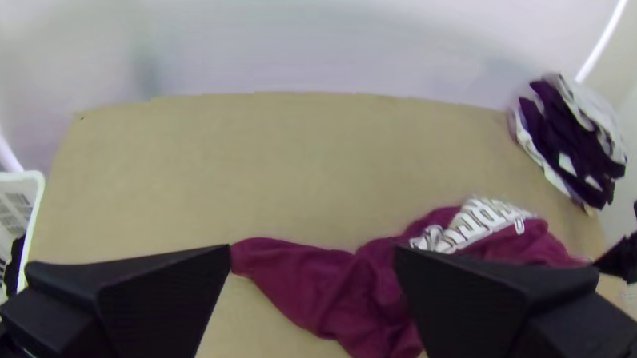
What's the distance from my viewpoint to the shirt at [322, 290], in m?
Depth: 0.262 metres.

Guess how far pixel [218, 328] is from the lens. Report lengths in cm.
About 23.6 centimetres.

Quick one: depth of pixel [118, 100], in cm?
About 45.2 centimetres from the camera.

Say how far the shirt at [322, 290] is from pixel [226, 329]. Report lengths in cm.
~10.8 centimetres

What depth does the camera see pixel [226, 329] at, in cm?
The depth is 23.7 centimetres.

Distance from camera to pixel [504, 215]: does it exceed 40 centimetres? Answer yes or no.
No

